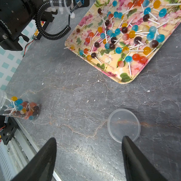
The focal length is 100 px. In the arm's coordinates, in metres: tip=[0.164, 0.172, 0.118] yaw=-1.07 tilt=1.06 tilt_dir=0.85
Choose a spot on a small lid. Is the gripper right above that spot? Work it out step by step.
Small lid: pixel (124, 125)
Going straight down, the gripper lands at: (120, 146)
Offset right in the image ≈ 0.011 m
Offset up in the image ≈ 0.032 m
Image right, in the arm's axes = (cos(yaw), sin(yaw)) = (cos(-1.07), sin(-1.07)) = (0.480, -0.877)
Image up, in the arm's axes = (-sin(yaw), cos(yaw)) = (0.877, 0.480)
Move = offset right × image right + offset up × image up = 0.011 × (0.480, -0.877) + 0.032 × (0.877, 0.480) = (0.033, 0.006) m
Target = tip + move = (0.164, 0.172) + (0.033, 0.006) = (0.197, 0.178) m
Length of the move = √(0.033² + 0.006²) = 0.034 m
Lined up (within 0.02 m)? 0.034 ≥ 0.02, so no
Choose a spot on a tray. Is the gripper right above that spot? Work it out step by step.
Tray: pixel (122, 80)
Going straight down, the gripper lands at: (120, 146)
Offset right in the image ≈ 0.021 m
Offset up in the image ≈ 0.116 m
Image right, in the arm's axes = (cos(yaw), sin(yaw)) = (cos(-1.07), sin(-1.07)) = (0.480, -0.877)
Image up, in the arm's axes = (-sin(yaw), cos(yaw)) = (0.877, 0.480)
Move = offset right × image right + offset up × image up = 0.021 × (0.480, -0.877) + 0.116 × (0.877, 0.480) = (0.112, 0.037) m
Target = tip + move = (0.164, 0.172) + (0.112, 0.037) = (0.276, 0.209) m
Length of the move = √(0.112² + 0.037²) = 0.118 m
Lined up (within 0.02 m)? 0.118 ≥ 0.02, so no
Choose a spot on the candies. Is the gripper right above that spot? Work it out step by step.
Candies: pixel (125, 31)
Going straight down, the gripper lands at: (120, 146)
Offset right in the image ≈ 0.051 m
Offset up in the image ≈ 0.237 m
Image right, in the arm's axes = (cos(yaw), sin(yaw)) = (cos(-1.07), sin(-1.07)) = (0.480, -0.877)
Image up, in the arm's axes = (-sin(yaw), cos(yaw)) = (0.877, 0.480)
Move = offset right × image right + offset up × image up = 0.051 × (0.480, -0.877) + 0.237 × (0.877, 0.480) = (0.232, 0.069) m
Target = tip + move = (0.164, 0.172) + (0.232, 0.069) = (0.396, 0.241) m
Length of the move = √(0.232² + 0.069²) = 0.242 m
Lined up (within 0.02 m)? 0.242 ≥ 0.02, so no
